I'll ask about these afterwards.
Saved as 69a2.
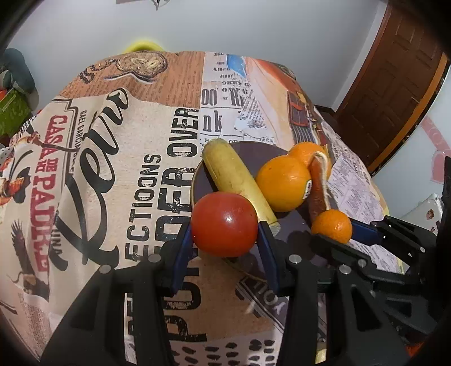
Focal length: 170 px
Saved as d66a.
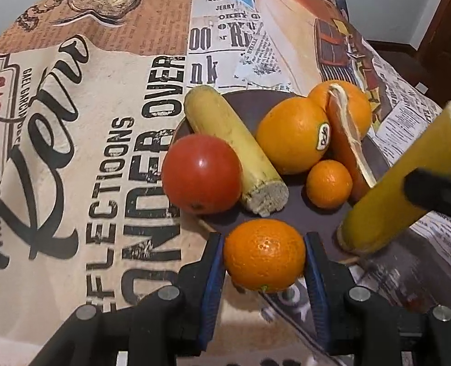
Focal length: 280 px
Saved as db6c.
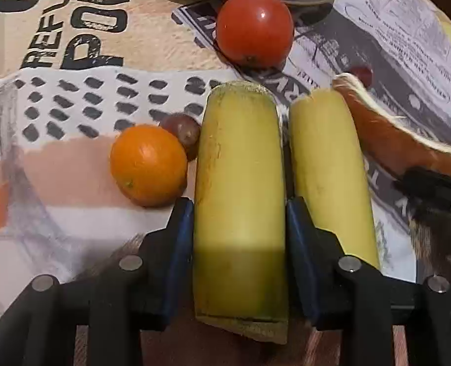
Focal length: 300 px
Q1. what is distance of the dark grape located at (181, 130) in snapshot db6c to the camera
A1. 13.3 centimetres

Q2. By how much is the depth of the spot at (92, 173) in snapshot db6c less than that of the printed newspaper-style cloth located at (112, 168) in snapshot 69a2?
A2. 5.1 centimetres

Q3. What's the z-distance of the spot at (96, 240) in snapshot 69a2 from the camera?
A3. 12.9 centimetres

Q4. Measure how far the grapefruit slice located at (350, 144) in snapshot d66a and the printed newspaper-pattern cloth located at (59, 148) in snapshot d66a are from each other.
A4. 24.7 centimetres

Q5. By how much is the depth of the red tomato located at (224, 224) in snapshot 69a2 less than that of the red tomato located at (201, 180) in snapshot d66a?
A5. 5.2 centimetres

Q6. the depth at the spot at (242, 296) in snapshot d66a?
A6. 16.9 centimetres

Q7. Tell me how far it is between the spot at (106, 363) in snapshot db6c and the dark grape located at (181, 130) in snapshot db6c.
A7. 10.3 centimetres

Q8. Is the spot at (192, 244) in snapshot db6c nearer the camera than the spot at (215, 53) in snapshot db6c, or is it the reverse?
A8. The spot at (192, 244) in snapshot db6c

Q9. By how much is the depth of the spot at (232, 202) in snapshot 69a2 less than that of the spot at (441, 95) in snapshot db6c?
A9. 10.7 centimetres

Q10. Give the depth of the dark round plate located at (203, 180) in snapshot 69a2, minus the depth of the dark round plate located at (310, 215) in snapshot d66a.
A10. -2.8 centimetres

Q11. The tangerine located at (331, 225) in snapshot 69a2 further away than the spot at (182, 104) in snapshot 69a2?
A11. No

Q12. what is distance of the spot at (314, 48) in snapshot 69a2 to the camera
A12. 103.9 centimetres

